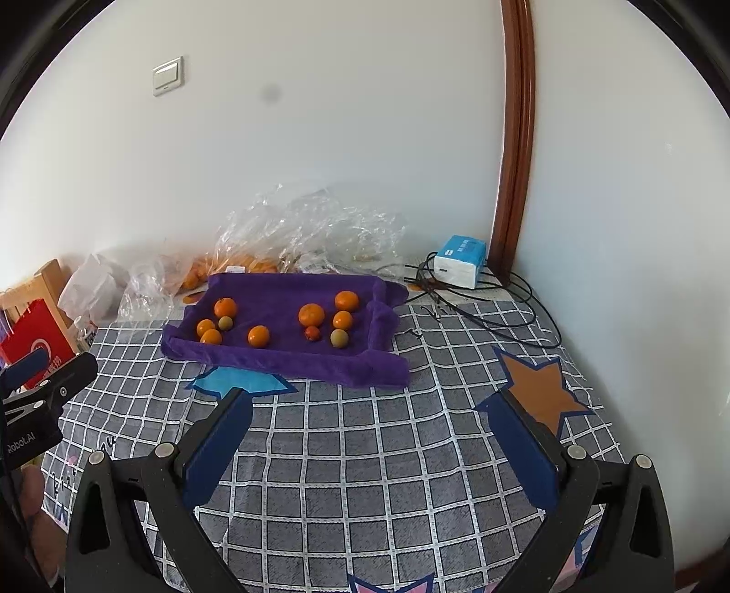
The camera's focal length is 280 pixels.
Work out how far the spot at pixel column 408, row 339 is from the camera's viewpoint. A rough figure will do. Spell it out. Four hundred twenty-four millimetres
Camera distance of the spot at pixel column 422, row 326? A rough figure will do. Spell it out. Four hundred forty-nine millimetres
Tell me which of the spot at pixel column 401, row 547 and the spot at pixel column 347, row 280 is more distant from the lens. The spot at pixel column 347, row 280
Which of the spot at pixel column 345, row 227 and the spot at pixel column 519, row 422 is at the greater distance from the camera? The spot at pixel column 345, row 227
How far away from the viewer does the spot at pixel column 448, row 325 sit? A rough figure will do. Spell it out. Four hundred fifty-eight millimetres
